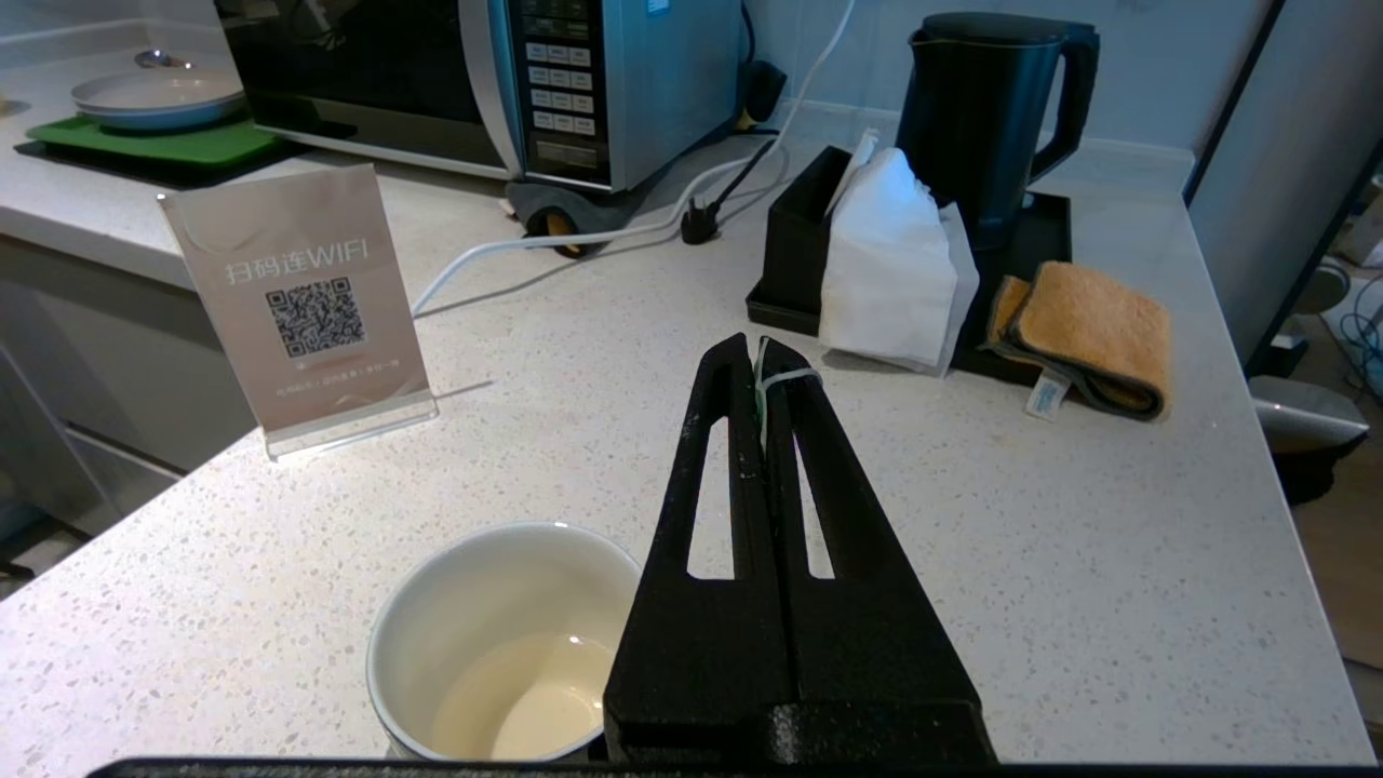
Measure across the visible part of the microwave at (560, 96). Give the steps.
Actual size ≈ 55.5 cm
Endpoints: (246, 96), (736, 96)
Apparent size = 736 - 246 = 490 px
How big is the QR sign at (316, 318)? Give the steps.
Actual size ≈ 4.0 cm
Endpoints: (308, 284), (324, 350)
Apparent size = sqrt((324 - 308)^2 + (350 - 284)^2) = 68 px
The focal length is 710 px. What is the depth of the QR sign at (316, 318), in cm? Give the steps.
Depth = focal length * actual size / apparent size = 710 * 4.0 / 68 = 41.8 cm
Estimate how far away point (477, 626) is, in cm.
25.6
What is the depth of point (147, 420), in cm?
92.0
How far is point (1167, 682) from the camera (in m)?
0.316
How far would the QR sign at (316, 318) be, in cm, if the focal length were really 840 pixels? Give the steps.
Depth = focal length * actual size / apparent size = 840 * 4.0 / 68 = 49.4 cm
